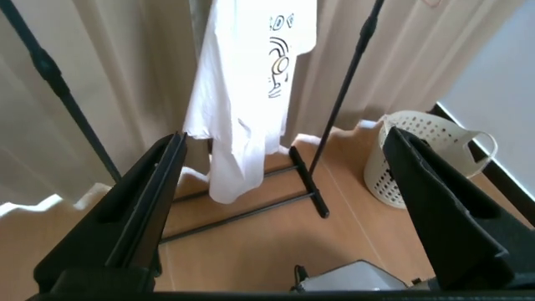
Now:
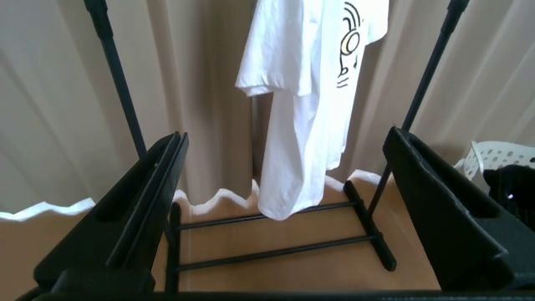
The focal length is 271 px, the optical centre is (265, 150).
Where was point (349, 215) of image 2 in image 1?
[293, 177]
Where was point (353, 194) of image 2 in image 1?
[296, 158]
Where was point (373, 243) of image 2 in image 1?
[312, 199]
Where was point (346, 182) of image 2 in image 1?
[291, 148]
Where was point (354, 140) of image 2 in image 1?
[295, 113]
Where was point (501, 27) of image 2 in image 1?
[408, 24]
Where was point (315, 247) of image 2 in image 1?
[267, 208]
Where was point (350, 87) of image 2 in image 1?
[283, 95]
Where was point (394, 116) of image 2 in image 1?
[326, 96]
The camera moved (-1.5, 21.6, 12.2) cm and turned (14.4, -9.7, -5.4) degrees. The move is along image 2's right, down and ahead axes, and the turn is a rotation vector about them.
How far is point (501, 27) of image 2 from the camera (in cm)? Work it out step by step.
In image 1: (408, 24)
Lens distortion: small
Without the rotation = (408, 24) rotated by (-14.4, 9.7, 5.4) degrees = (467, 107)
Disparity in y = 107 - 27 = 80 px
Pixels from centre = 107 - 150 = -43 px
Depth = (focal length * move down - pixels from centre * move ahead) / disparity = (271 * 21.6 - (-43) * 12.2) / 80 = (5853.6 - (-524.6)) / 80 = 6378.2 / 80 = 79.7 cm
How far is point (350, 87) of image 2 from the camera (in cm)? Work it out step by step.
In image 1: (283, 95)
Lens distortion: small
Without the rotation = (283, 95) rotated by (-14.4, 9.7, 5.4) degrees = (331, 168)
Disparity in y = 168 - 87 = 81 px
Pixels from centre = 168 - 150 = 18 px
Depth = (focal length * move down - pixels from centre * move ahead) / disparity = (271 * 21.6 - 18 * 12.2) / 81 = (5853.6 - 219.6) / 81 = 5634 / 81 = 69.6 cm
